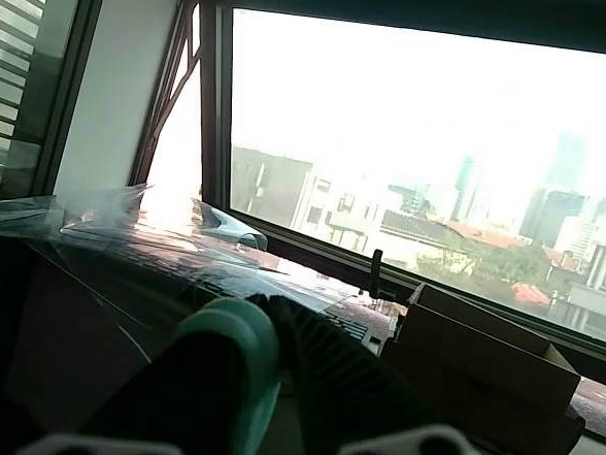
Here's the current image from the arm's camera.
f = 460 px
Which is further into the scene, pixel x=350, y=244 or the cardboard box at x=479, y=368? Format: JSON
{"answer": "pixel x=350, y=244"}
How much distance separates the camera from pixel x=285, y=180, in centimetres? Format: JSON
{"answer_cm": 116.3}
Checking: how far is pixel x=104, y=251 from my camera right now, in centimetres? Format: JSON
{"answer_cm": 75.4}
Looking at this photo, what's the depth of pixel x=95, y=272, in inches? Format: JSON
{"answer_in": 29.9}
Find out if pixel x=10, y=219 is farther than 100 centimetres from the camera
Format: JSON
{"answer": false}
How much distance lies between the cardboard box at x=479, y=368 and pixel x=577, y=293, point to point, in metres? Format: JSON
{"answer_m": 0.551}
